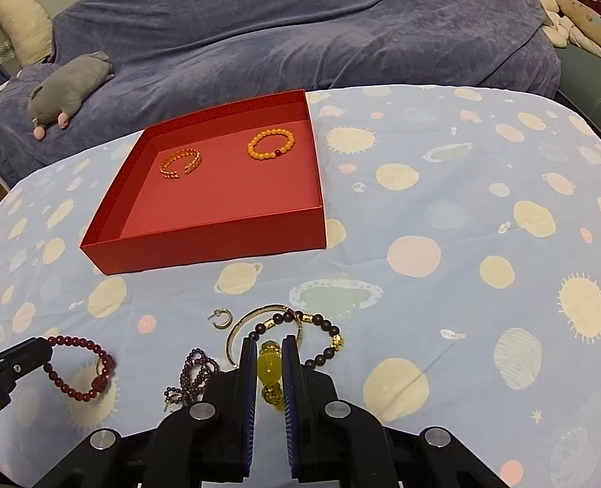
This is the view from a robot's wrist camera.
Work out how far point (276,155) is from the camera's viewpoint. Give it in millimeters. 386 mm
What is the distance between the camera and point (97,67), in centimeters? 100.2 cm
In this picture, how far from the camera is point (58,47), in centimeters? 110.5 cm
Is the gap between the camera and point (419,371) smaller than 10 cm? No
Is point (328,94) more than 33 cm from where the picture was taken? Yes
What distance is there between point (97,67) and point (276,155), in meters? 1.194 m
